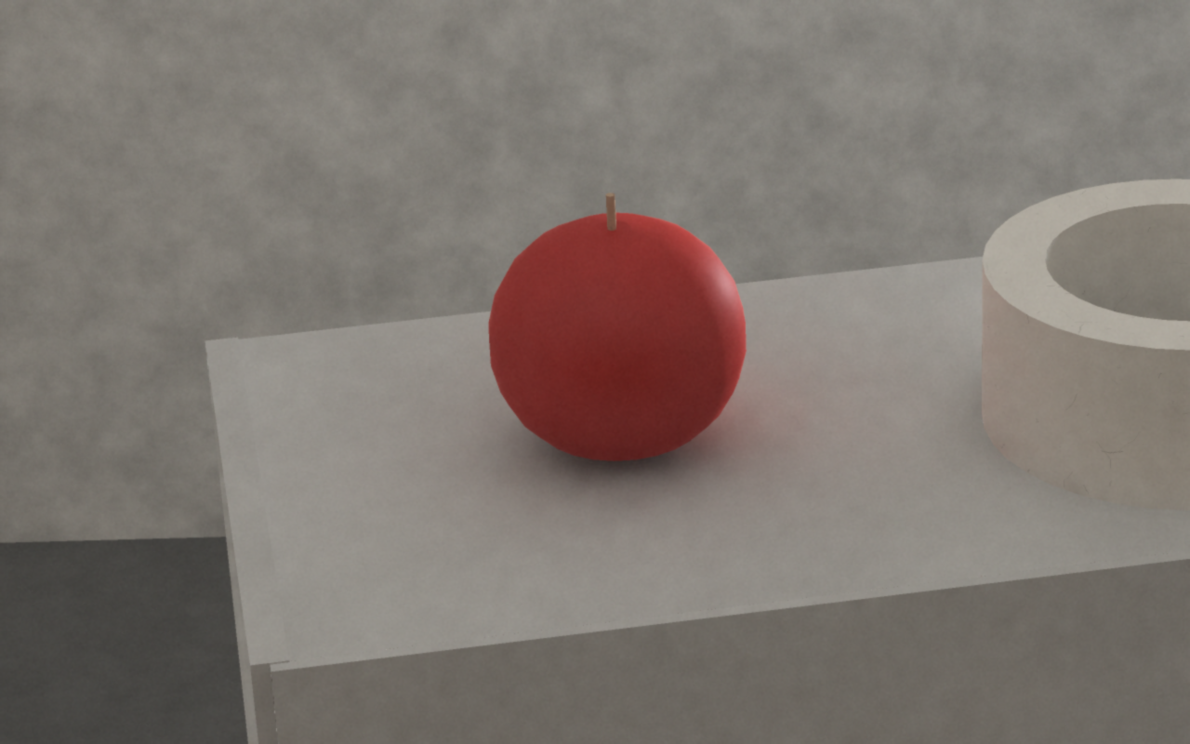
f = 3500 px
I'd like the distance from the camera to the point at 239,715. Round it. Answer in a sentence.
Answer: In this image, the depth of the point at 239,715 is roughly 338 centimetres.
depth of the point at 163,74 relative to the point at 276,589, how much more
Round it. Answer in a sentence.
Answer: Along the depth axis, the point at 163,74 lies beyond the point at 276,589 by 254 centimetres.
Based on this photo, what's the distance between the point at 1175,16 and the point at 731,360? Round it. Answer in a sentence.
Answer: The actual distance between the point at 1175,16 and the point at 731,360 is close to 253 centimetres.
